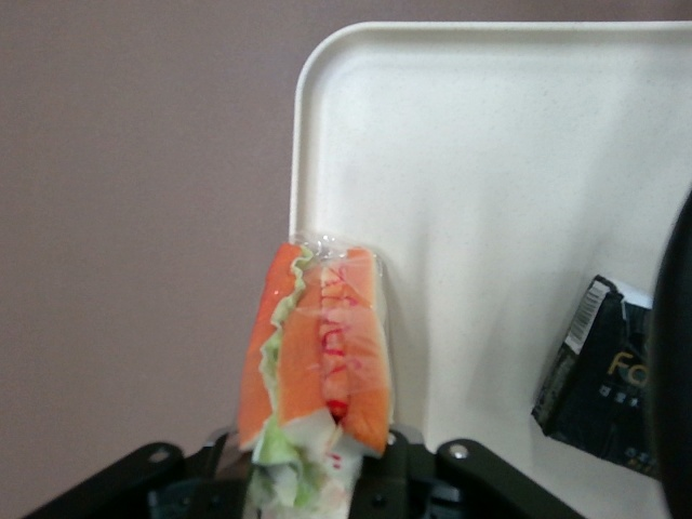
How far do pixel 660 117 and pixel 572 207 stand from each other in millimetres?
52

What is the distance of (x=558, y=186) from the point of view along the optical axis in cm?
19.1

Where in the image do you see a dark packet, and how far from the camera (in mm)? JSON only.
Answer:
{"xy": [606, 378], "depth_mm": 170}

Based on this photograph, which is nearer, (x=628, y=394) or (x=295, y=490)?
(x=295, y=490)

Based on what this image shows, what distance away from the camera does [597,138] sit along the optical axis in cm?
18.6

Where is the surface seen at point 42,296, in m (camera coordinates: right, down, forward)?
(-0.180, 0.022, 0.241)

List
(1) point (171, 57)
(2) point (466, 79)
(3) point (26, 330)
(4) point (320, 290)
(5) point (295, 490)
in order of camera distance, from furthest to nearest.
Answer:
1. (3) point (26, 330)
2. (1) point (171, 57)
3. (2) point (466, 79)
4. (4) point (320, 290)
5. (5) point (295, 490)

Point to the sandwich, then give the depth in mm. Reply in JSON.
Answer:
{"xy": [325, 345], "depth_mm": 130}

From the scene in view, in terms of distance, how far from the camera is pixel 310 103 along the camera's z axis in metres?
0.200

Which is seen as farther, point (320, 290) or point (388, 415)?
point (320, 290)

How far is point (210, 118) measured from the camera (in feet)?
0.705

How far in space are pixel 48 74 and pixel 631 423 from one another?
1.095 ft

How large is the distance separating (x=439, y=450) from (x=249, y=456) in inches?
1.90

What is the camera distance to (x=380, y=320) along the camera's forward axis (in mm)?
152

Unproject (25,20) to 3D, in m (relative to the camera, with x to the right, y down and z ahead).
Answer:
(-0.176, -0.130, 0.225)

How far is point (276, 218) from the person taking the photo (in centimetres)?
21.5

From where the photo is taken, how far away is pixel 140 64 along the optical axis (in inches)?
8.56

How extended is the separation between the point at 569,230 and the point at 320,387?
142 millimetres

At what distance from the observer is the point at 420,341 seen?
209mm
